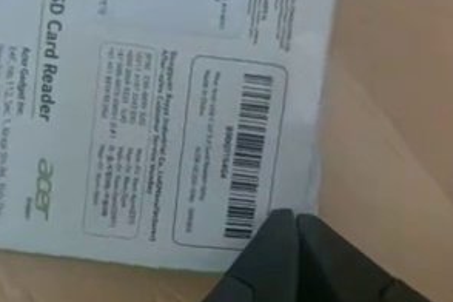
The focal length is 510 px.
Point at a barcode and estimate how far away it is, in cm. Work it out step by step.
Location: (259, 83)
Opposite edges: (237, 237), (259, 76)
Size in the image = sqrt((259 - 237)^2 + (237 - 76)^2) = 162 px
True size: about 3.3 cm
Distance = focal length * true size / size in the image = 510 * 3.3 / 162 = 10.4 cm
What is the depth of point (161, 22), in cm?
9.9
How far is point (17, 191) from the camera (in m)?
0.100
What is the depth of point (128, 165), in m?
0.100
